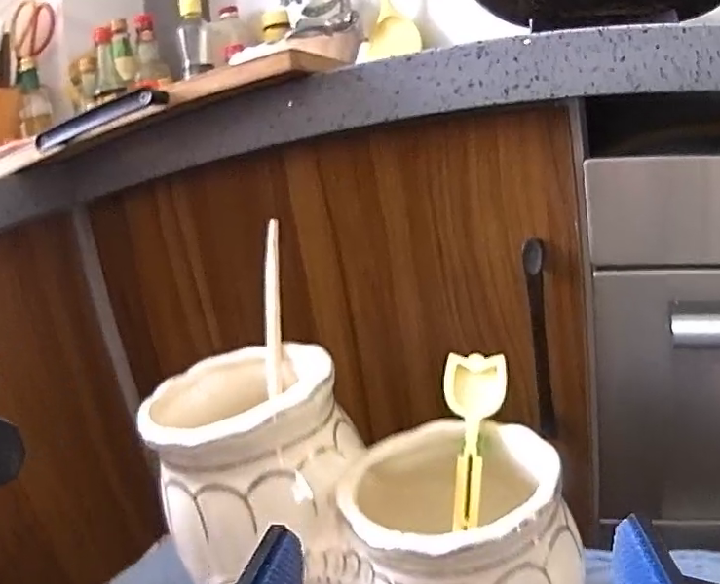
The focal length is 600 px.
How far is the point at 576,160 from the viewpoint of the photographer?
14.73 inches

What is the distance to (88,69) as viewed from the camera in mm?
870

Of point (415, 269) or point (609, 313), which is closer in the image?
point (609, 313)

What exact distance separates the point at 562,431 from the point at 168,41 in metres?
0.83

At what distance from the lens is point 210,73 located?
1.294 ft

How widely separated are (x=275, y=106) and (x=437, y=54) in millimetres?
124

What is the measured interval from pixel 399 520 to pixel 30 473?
42.9 centimetres

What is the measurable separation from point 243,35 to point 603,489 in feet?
3.05

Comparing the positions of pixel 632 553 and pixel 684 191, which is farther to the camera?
pixel 684 191

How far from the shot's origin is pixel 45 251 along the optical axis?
53.4 cm

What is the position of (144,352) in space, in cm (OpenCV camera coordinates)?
(-22.4, 5.6, 59.2)

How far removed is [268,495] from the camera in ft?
0.67

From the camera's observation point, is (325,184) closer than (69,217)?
Yes

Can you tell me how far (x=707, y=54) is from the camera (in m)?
0.29

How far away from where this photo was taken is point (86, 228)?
1.875 ft

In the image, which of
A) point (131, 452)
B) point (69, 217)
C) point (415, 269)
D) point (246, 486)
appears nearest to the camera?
point (246, 486)

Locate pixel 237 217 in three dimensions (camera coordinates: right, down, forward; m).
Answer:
(-0.103, -0.063, 0.493)

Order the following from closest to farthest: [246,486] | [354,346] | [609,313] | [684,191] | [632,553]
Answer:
[632,553]
[246,486]
[684,191]
[609,313]
[354,346]

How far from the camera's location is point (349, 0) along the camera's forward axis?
0.95m

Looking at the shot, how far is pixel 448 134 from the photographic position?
15.78 inches

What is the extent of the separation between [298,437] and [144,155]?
1.189 ft

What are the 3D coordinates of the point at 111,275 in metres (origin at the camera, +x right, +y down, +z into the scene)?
(-0.255, -0.023, 0.579)
